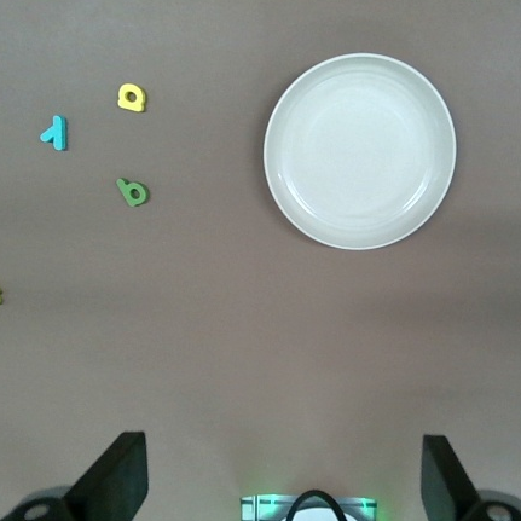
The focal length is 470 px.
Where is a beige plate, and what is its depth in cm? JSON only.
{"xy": [359, 150], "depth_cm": 49.9}
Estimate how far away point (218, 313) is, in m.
0.568
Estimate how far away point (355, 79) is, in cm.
46.9
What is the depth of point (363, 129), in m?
0.491
